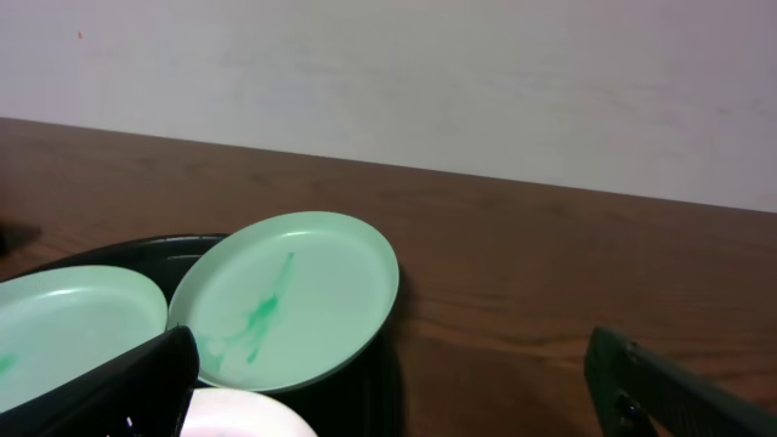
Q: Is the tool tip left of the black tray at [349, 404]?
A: No.
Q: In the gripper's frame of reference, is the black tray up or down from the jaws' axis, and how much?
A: 15.4 cm down.
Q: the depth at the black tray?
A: 26.4 cm.
